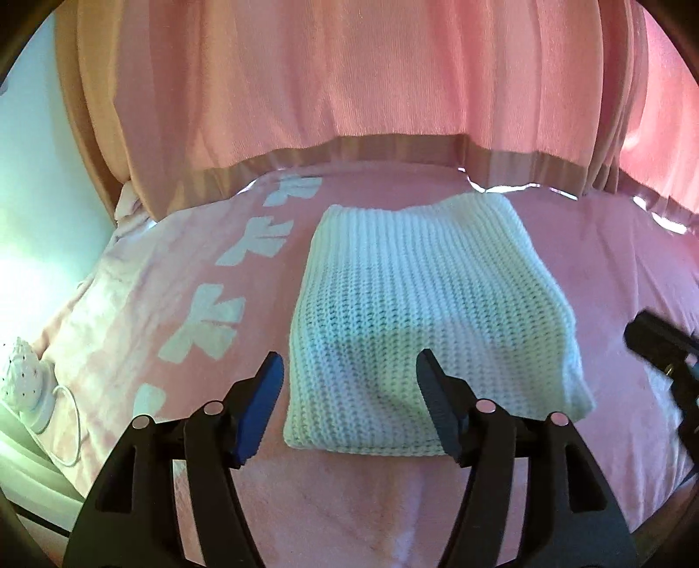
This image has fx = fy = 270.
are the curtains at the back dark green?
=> No, they're pinkish-orange.
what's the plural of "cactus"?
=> cacti or cactuses
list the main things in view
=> knitted item, patterned sheet, curtains, gripper fingers, white object with a cord
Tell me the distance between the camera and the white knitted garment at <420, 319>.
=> Somewhere near 16.7 cm.
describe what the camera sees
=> A pale knitted item lies folded on a pink sheet with light bow shapes, with black gripper fingers in front and pinkish curtains behind.
